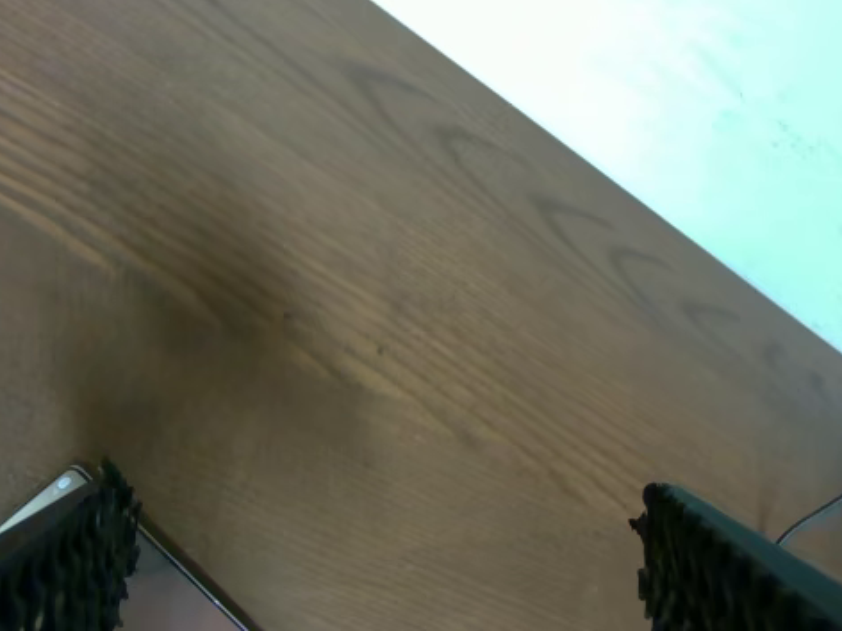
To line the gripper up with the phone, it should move 10.1 cm to the left and 16.0 cm down.
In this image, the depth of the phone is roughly 26.0 cm.
